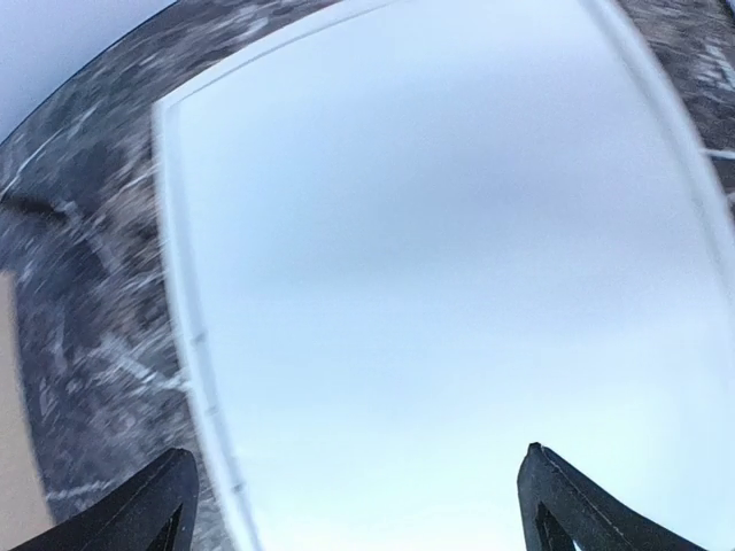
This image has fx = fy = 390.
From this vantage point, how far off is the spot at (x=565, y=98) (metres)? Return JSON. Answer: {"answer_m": 0.192}
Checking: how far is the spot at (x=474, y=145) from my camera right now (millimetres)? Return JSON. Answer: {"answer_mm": 207}
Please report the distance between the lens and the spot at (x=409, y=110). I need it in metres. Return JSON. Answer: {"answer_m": 0.220}
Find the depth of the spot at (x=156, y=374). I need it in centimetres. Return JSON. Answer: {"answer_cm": 26.3}
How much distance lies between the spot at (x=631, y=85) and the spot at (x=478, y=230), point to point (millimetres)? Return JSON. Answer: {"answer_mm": 138}
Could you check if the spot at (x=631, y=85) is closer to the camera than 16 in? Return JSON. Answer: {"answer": true}
